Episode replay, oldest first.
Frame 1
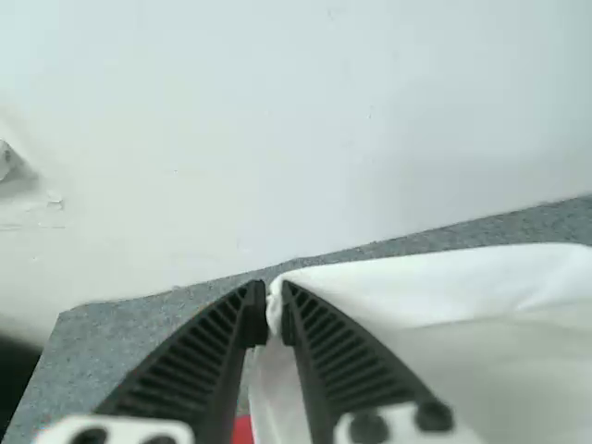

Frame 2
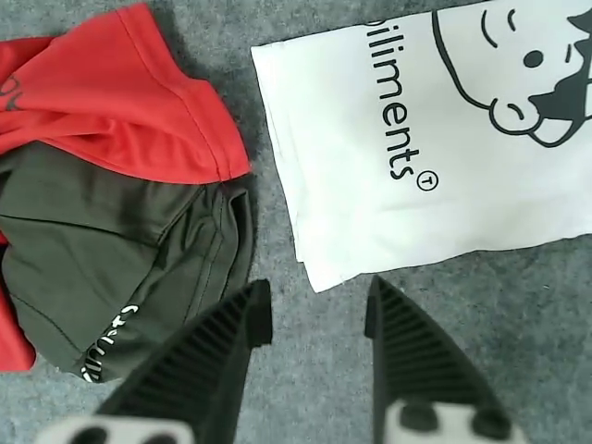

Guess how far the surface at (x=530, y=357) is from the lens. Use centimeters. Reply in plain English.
The depth is 25.6 centimetres.
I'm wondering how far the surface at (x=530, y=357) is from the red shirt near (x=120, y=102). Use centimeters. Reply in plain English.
Straight line: 27.4 centimetres.
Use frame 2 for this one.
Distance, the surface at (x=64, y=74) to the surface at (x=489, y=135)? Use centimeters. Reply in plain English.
Straight line: 23.5 centimetres.
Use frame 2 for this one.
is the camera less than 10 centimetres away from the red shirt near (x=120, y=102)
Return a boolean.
false
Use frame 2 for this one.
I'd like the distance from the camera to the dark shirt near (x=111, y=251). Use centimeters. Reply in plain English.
Approximately 23.6 centimetres.
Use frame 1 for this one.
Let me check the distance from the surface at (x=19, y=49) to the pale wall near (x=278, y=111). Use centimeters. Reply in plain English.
approx 24.3 centimetres
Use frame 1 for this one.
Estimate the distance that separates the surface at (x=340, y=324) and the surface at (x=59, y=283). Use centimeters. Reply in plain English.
Roughly 59.3 centimetres.
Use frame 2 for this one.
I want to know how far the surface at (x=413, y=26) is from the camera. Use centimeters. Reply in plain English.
Depth: 24.1 centimetres.
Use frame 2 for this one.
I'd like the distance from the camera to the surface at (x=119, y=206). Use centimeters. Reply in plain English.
That's 23.5 centimetres.
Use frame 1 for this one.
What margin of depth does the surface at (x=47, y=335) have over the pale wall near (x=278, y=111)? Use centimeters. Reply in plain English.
Around 24.0 centimetres deeper.
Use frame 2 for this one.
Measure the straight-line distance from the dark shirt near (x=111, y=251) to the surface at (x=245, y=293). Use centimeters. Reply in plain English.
That's roughly 14.3 centimetres.
